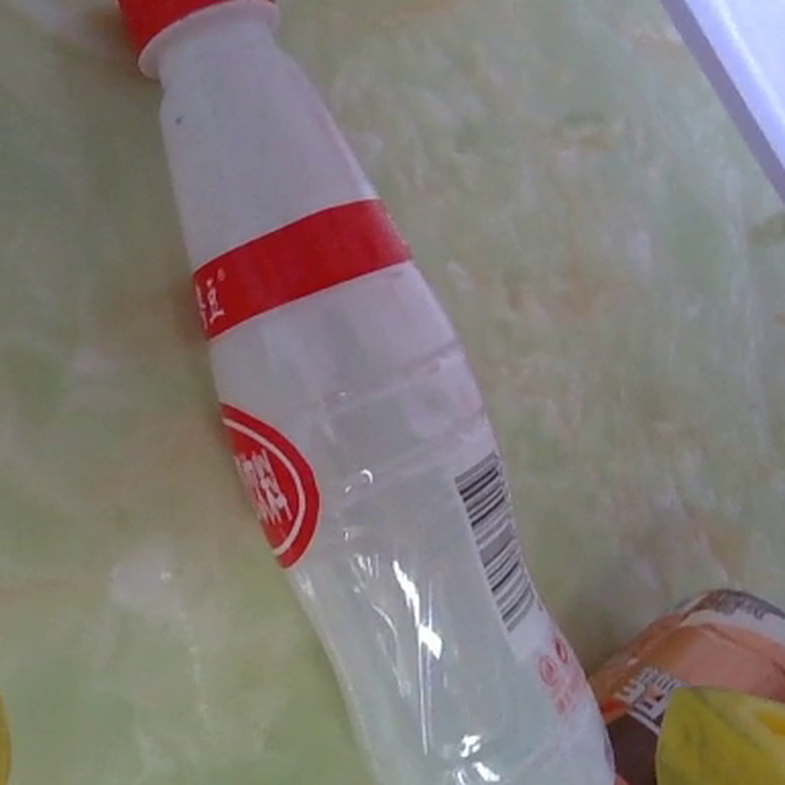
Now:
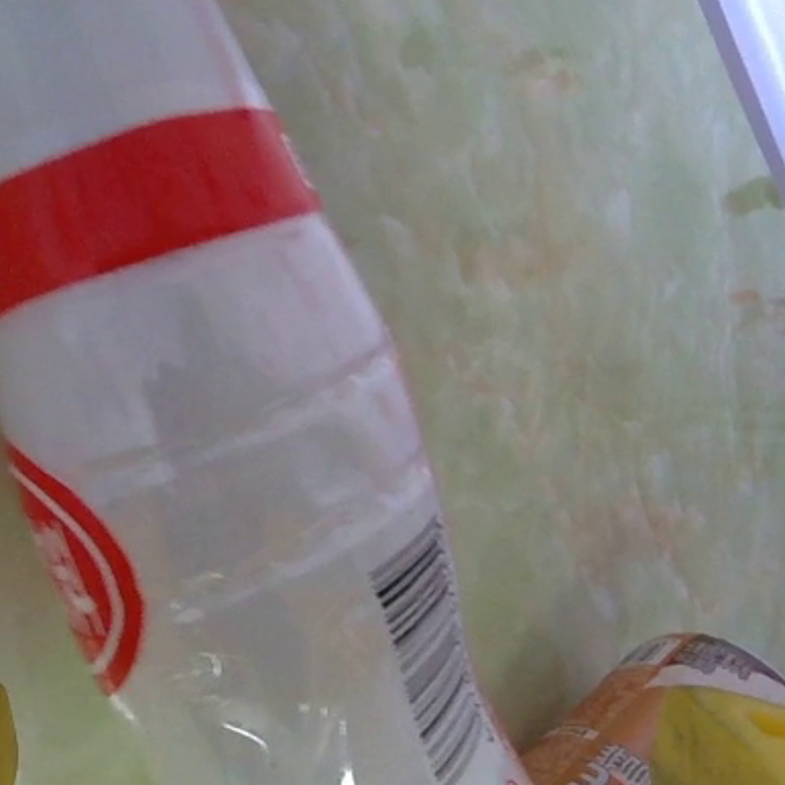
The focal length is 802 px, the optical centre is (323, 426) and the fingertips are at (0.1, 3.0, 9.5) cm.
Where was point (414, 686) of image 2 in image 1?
[486, 555]
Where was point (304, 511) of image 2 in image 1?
[411, 440]
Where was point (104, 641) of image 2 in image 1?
[292, 525]
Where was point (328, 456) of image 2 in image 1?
[425, 407]
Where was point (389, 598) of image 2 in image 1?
[467, 496]
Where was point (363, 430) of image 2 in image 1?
[446, 392]
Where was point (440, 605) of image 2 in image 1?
[500, 507]
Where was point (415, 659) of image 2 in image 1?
[486, 538]
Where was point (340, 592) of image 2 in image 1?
[437, 490]
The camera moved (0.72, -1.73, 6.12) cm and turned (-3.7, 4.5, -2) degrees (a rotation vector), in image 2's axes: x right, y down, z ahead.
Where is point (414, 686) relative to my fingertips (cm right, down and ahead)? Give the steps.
Match in image 1: (486, 555)
Lens distortion: small
With the camera's turn undone = (486, 555) rotated by (3.7, -4.5, 2) degrees = (417, 505)
Parallax in y = 505 - 686 = -181 px
Pixels from centre = 505 - 426 = 79 px
Depth = (focal length * move down - pixels from centre * move ahead) / parallax = (802 * (-1.73) - 79 * 6.12) / (-181) = (-1387.46 - 483.48) / (-181) = -1870.94 / (-181) = 10.3 cm
Right of the camera = (x - centre x) * depth / focal length = (414 - 323) * 10.3 / 802 = 1.2 cm
Down from the camera = (y - centre y) * depth / focal length = (686 - 426) * 10.3 / 802 = 3.3 cm
From the fingertips = (right, down, depth) - fingertips = (1.2, 3.3, 10.3) - (0.1, 3.0, 9.5) = (1.1, 0.3, 0.8) cm
Between the fingers? maybe
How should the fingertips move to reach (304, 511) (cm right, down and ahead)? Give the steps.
Match in image 1: (411, 440)
Lens distortion: small
With the camera's turn undone = (411, 440) rotated by (3.7, -4.5, 2) degrees = (348, 390)
Parallax in y = 390 - 511 = -121 px
Pixels from centre = 390 - 426 = -36 px
Depth = (focal length * move down - pixels from centre * move ahead) / parallax = (802 * (-1.73) - (-36) * 6.12) / (-121) = (-1387.46 - (-220.32)) / (-121) = -1167.14 / (-121) = 9.6 cm
Right of the camera = (x - centre x) * depth / focal length = (304 - 323) * 9.6 / 802 = -0.2 cm
Down from the camera = (y - centre y) * depth / focal length = (511 - 426) * 9.6 / 802 = 1.0 cm
From the fingertips = (right, down, depth) - fingertips = (-0.2, 1.0, 9.6) - (0.1, 3.0, 9.5) = (-0.3, -2.0, 0.1) cm
Between the fingers? maybe
